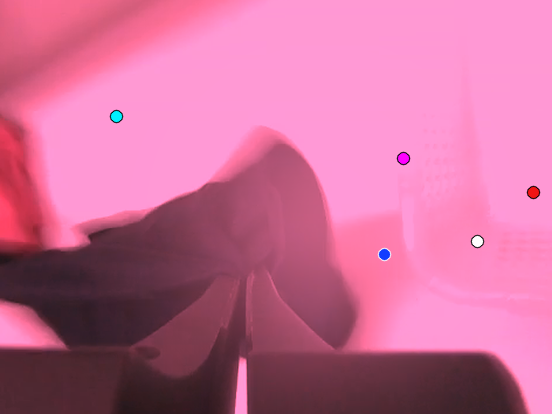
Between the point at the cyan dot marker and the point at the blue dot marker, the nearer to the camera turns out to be the point at the blue dot marker.
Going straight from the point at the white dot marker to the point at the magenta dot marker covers 10 centimetres.
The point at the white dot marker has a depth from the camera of 39 centimetres.
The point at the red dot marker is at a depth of 38 centimetres.
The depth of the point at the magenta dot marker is 41 centimetres.
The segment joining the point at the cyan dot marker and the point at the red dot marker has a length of 52 centimetres.
